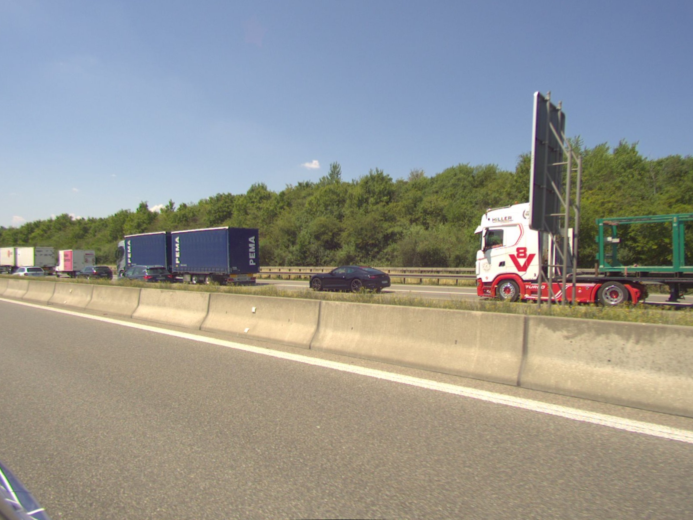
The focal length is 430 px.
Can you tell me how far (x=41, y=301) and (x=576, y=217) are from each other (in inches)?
744

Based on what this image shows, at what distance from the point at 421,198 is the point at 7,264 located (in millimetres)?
63098

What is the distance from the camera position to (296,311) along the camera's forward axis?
7.79 meters

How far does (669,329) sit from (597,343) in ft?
2.15

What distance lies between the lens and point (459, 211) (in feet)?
145

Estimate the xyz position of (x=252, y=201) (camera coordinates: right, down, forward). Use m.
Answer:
(-14.84, -8.97, 68.24)

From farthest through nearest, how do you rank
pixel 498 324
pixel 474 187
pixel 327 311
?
pixel 474 187 > pixel 327 311 > pixel 498 324

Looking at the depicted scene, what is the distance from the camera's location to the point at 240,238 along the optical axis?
2970cm

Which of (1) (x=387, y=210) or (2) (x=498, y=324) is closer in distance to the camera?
(2) (x=498, y=324)

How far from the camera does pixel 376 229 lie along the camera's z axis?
46.1 m

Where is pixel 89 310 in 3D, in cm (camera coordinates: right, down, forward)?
(-817, 154, 1369)

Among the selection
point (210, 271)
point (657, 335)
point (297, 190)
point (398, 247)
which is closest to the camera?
point (657, 335)

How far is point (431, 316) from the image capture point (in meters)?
6.11

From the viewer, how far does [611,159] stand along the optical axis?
3886cm

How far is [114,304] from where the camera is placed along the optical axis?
509 inches

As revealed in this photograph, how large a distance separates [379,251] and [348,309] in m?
39.2

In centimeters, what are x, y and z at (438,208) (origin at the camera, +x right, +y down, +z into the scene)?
(1001, -548, 4688)

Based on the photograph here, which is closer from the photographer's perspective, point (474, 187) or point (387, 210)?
point (387, 210)

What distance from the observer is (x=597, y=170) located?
39556 mm

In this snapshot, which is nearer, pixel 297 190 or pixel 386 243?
pixel 386 243

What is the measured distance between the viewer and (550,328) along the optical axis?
5.08 metres

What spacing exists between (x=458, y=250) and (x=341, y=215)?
1914 centimetres

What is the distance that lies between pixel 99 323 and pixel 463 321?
9.72 metres
